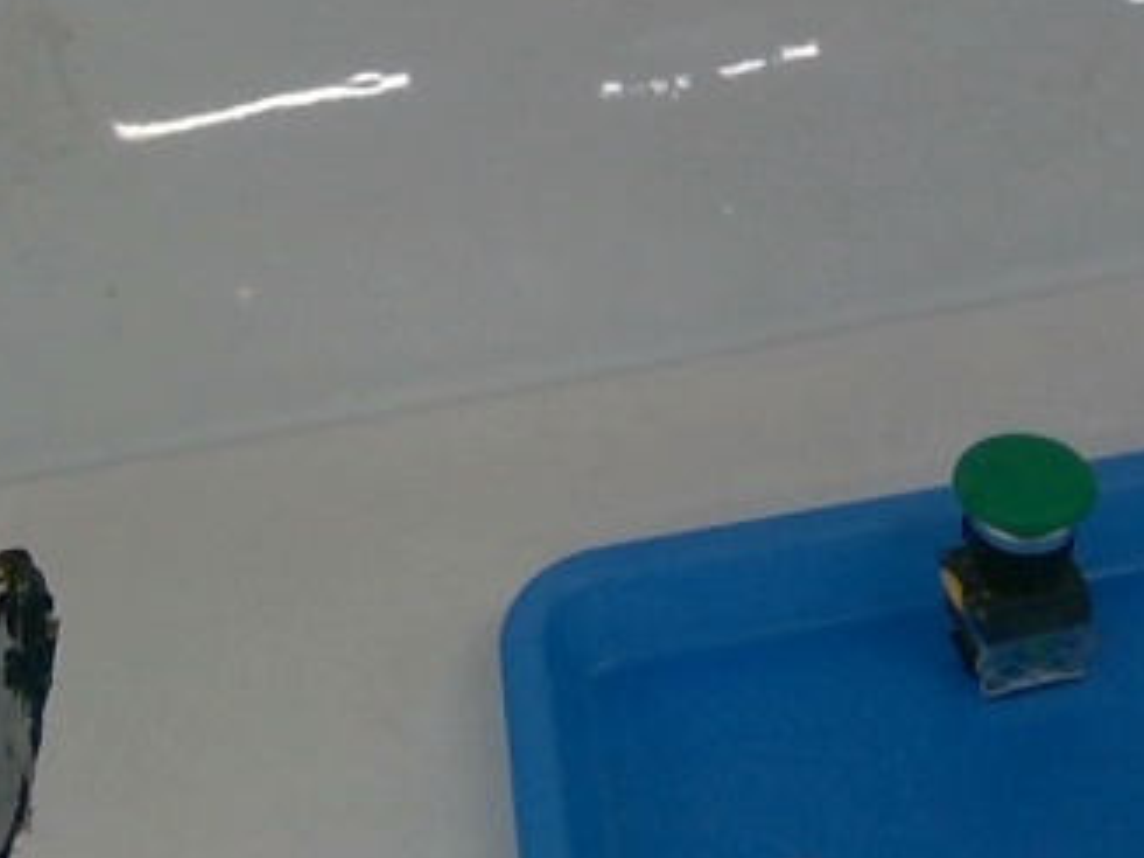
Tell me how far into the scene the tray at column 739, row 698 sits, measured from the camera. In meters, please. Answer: The tray at column 739, row 698 sits about 0.435 m away.
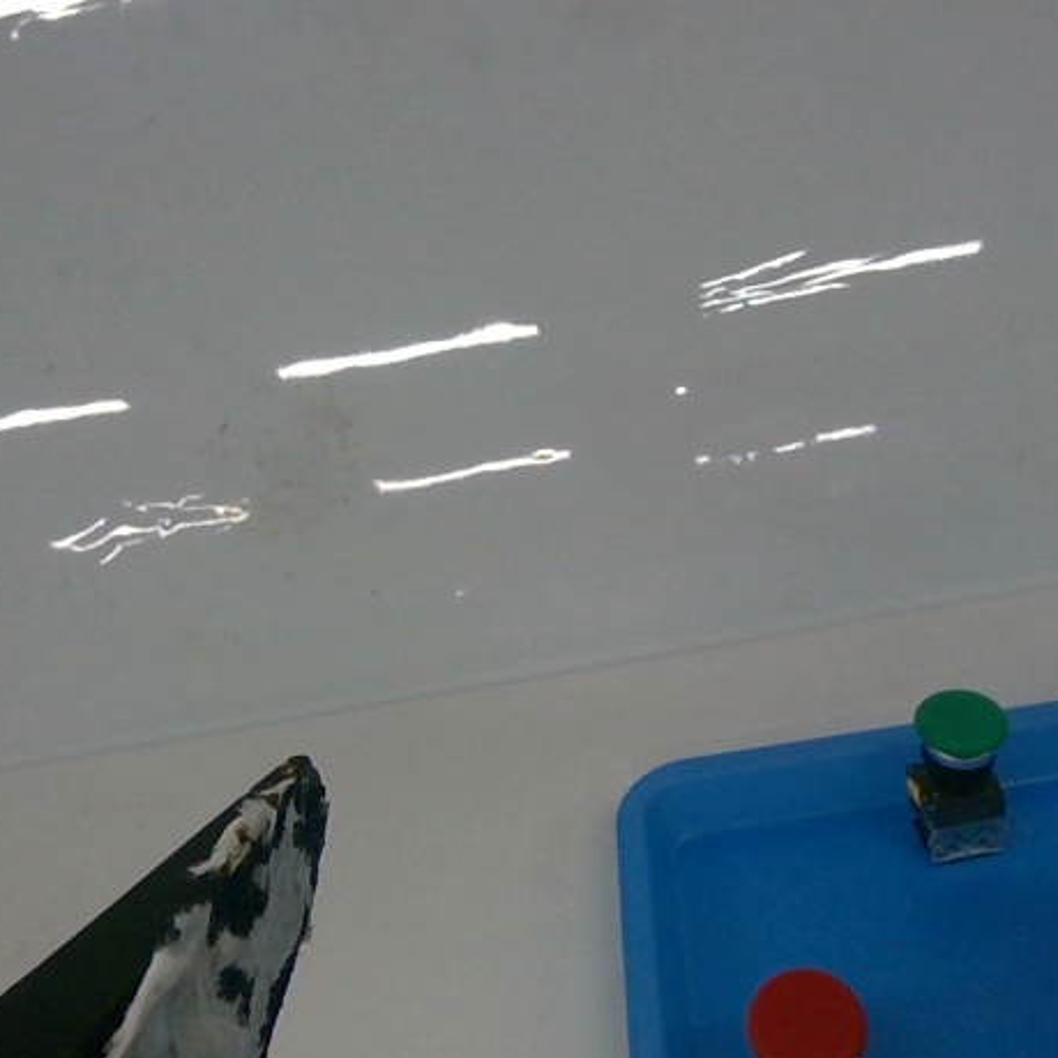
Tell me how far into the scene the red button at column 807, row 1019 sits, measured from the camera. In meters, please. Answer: The red button at column 807, row 1019 sits about 0.296 m away.
